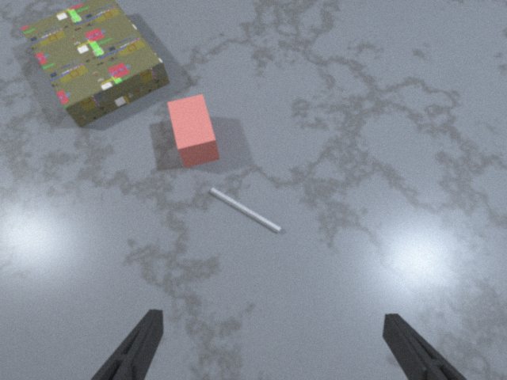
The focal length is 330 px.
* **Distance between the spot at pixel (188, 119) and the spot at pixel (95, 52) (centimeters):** 12.9 cm
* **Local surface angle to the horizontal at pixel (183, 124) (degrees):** 0°
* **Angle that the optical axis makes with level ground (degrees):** 64°
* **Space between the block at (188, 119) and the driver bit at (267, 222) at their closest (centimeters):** 2.8 cm
